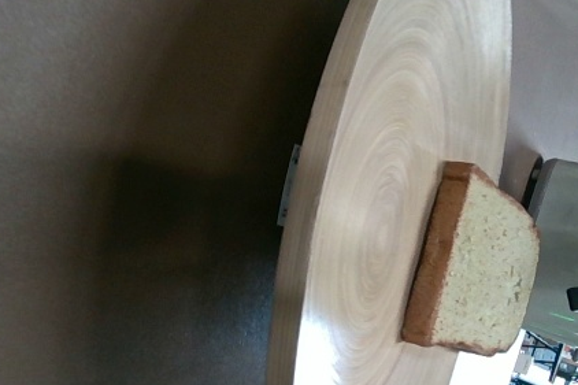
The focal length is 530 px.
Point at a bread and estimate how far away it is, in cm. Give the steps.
Pixel: (480, 256)
Opposite edges: (456, 349), (496, 187)
Size in pixels = √((496 - 456)² + (349 - 187)²) = 167 px
True size ≈ 9.9 cm
Distance from the camera = focal length × true size / size in pixels = 530 × 9.9 / 167 = 31.4 cm
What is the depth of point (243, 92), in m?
0.18
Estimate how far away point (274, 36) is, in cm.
18.6
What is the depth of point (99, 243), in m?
0.15
